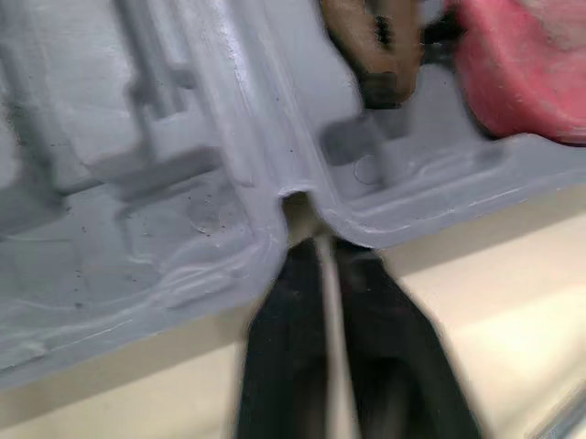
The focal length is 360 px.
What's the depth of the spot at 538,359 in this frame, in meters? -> 0.103 meters
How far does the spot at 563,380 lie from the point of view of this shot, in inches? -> 4.1 inches
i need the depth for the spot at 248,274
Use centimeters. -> 8.4 centimeters
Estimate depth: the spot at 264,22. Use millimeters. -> 90 millimeters
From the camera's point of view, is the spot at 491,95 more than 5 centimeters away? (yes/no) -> yes
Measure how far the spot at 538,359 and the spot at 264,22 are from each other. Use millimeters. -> 122 millimeters
